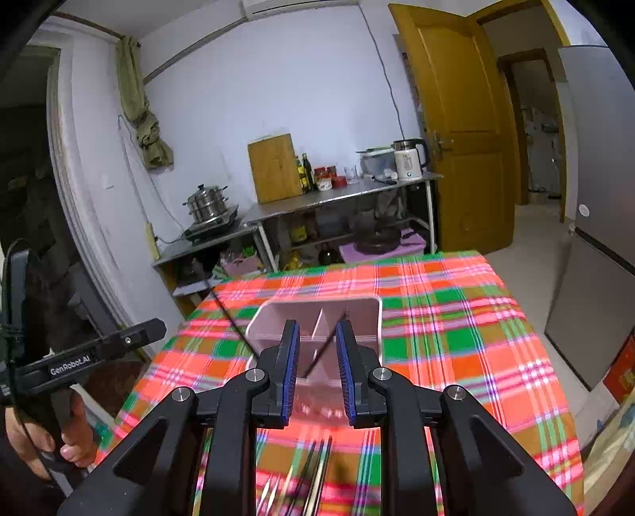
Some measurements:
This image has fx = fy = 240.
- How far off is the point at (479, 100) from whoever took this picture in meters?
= 1.10
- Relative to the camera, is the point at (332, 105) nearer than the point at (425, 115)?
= no
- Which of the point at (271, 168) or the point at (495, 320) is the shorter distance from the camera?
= point at (495, 320)
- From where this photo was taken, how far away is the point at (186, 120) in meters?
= 1.36
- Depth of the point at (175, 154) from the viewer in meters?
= 1.45
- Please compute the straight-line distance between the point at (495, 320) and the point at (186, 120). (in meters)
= 1.98
